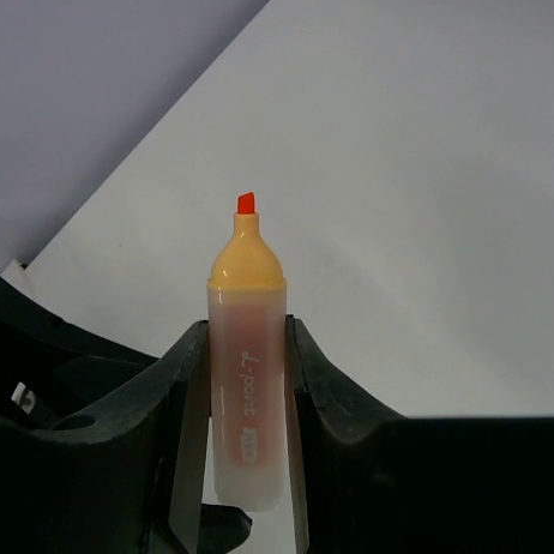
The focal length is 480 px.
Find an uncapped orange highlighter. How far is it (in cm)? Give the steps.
Position in the image: (247, 374)
Opposite edges: (247, 194), (247, 511)
Size in pixels = 511 - 194 = 317 px
Physical size ≈ 10.2 cm
Depth = focal length × physical size / size in pixels = 480 × 10.2 / 317 = 15.4 cm
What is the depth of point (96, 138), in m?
0.59
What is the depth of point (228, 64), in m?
0.57
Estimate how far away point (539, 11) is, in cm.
38.9
